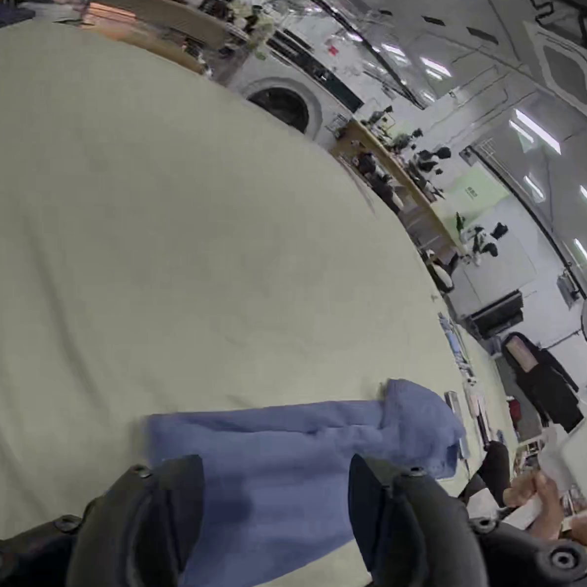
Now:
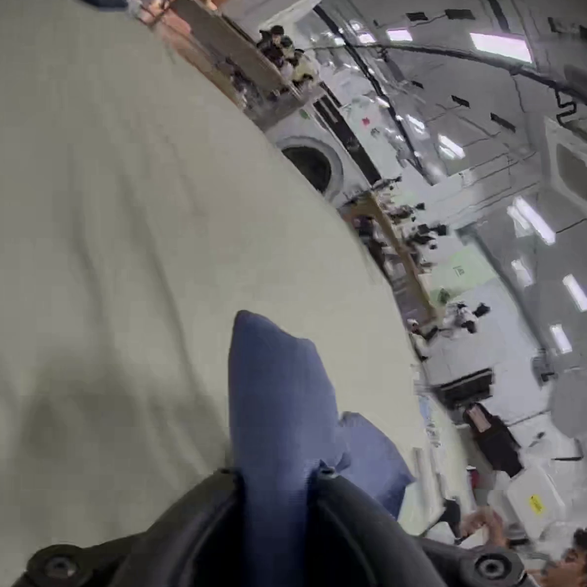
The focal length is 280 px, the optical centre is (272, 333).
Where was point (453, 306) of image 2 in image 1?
[471, 231]
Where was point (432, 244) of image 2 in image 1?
[437, 169]
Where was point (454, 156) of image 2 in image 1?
[441, 77]
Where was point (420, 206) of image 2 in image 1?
[417, 132]
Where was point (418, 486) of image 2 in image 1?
[462, 438]
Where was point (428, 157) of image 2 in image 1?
[415, 82]
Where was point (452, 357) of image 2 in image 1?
[478, 284]
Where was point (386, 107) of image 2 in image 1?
[360, 41]
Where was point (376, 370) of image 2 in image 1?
[388, 308]
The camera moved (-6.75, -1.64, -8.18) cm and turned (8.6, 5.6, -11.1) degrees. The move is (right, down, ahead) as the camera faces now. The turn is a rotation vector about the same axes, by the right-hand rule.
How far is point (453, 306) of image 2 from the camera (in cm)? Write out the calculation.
Match in image 1: (471, 231)
Lens distortion: too large to triangulate
Depth by eye ~ 385.5 cm
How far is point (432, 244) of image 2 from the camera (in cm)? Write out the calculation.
Match in image 1: (437, 169)
Lens distortion: too large to triangulate
Depth by eye ~ 397.3 cm
